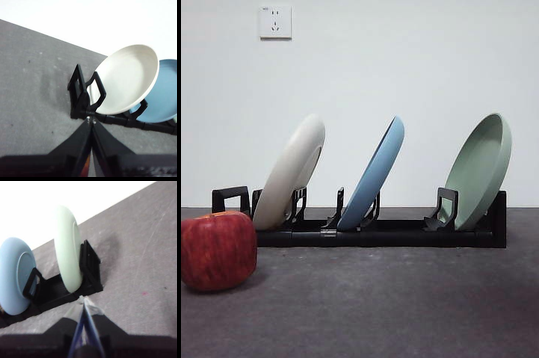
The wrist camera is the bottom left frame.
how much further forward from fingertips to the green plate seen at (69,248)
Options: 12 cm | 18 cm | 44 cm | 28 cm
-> 18 cm
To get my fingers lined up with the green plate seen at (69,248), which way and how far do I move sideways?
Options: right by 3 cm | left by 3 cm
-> left by 3 cm
